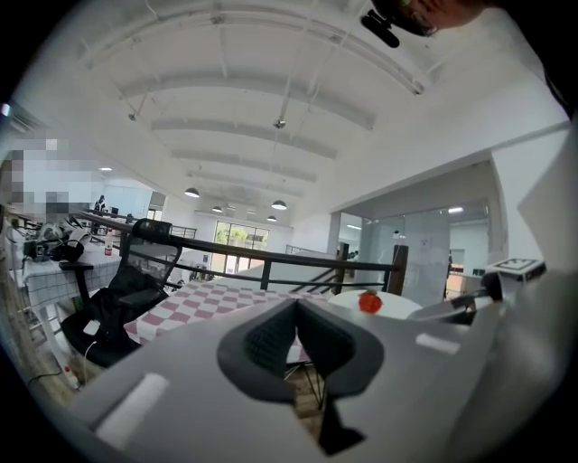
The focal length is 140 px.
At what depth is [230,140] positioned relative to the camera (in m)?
3.211

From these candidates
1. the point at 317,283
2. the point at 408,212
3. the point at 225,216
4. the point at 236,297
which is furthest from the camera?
the point at 225,216

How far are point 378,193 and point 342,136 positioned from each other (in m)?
1.720

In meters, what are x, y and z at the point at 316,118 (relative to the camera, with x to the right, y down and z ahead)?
(0.517, -2.361, 2.352)

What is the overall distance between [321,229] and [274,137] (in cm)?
293.0

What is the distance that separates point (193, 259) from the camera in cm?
539.0

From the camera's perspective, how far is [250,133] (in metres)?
2.867

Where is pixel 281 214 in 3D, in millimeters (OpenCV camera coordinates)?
(-466, -753, 6017)

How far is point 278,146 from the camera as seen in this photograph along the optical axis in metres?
3.337

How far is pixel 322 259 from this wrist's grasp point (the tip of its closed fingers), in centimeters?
111.0

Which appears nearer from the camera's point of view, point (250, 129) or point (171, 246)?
point (171, 246)

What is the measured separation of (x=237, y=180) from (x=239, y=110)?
2763 mm

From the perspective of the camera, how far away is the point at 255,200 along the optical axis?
5845 mm

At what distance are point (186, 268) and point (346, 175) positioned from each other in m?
3.306

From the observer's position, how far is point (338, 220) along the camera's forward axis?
13.184 ft

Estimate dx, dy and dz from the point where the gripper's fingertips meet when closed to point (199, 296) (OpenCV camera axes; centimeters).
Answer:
(-52.6, 30.8, 52.5)

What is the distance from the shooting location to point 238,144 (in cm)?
336.4

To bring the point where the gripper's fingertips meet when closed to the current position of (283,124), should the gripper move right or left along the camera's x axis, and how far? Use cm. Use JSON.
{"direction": "left", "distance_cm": 13.9}

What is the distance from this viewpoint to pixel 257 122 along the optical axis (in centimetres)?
266.2

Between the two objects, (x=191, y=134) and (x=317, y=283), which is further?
(x=191, y=134)

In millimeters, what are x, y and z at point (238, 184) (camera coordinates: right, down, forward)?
(-2009, -1811, 4830)

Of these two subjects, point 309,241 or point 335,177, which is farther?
point 309,241

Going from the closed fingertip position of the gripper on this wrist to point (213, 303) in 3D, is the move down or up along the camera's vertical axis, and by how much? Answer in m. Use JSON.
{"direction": "down", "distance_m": 0.323}

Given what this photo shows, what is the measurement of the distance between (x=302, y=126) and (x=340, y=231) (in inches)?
128.52

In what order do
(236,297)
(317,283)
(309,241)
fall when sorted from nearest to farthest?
(236,297) < (317,283) < (309,241)

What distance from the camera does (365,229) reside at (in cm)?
435.9

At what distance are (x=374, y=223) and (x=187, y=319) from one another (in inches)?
203.04
